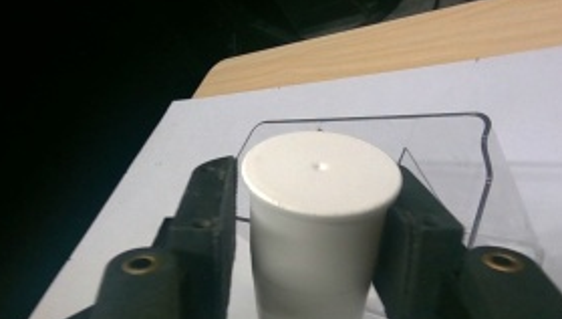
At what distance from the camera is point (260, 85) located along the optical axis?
528 millimetres

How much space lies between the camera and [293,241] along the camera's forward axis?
0.249 feet

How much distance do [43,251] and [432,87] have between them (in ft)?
2.343

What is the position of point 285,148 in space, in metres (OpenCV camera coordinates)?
(0.001, -0.002, 0.089)

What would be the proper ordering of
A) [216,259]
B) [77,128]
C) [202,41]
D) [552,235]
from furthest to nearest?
[202,41]
[77,128]
[552,235]
[216,259]

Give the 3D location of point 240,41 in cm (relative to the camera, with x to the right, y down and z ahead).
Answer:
(-13.8, -39.7, 147.6)

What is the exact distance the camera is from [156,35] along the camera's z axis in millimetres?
1070

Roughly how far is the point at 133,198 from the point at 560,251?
0.415m

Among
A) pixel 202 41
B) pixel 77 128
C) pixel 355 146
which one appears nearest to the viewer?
pixel 355 146

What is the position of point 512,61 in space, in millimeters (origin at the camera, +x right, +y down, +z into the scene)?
(157, -66, 306)

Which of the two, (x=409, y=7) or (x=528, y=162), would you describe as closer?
(x=528, y=162)

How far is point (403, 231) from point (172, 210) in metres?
0.387

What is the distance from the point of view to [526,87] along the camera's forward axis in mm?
287

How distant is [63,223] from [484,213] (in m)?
0.799

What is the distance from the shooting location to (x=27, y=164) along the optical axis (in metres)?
0.768

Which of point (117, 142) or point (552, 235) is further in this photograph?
point (117, 142)

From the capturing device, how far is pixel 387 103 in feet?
1.153

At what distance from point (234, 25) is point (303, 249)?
143.7cm

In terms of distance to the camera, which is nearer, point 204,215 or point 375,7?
point 204,215

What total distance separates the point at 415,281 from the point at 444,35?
36.7cm

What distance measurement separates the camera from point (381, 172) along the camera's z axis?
0.084 metres

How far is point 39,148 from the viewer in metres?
0.792

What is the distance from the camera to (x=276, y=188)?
7.8 cm
